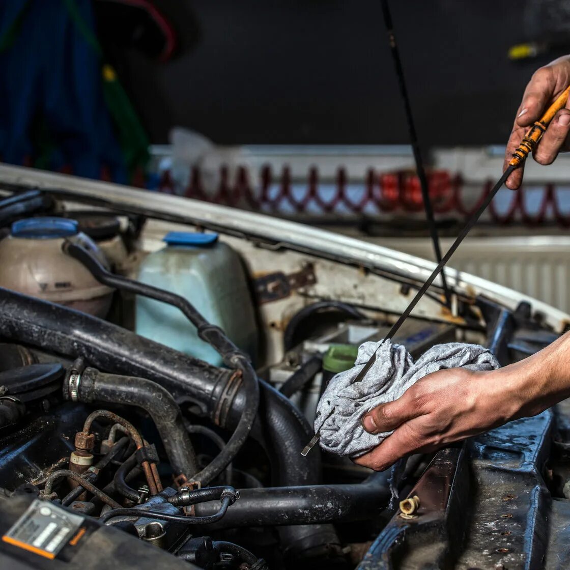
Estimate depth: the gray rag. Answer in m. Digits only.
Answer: 1.00
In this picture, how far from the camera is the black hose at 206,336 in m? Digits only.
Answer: 1.21
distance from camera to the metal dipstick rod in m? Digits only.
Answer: 1.08
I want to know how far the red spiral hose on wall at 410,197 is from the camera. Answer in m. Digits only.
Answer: 2.47
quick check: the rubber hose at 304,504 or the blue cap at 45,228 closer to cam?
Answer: rubber hose
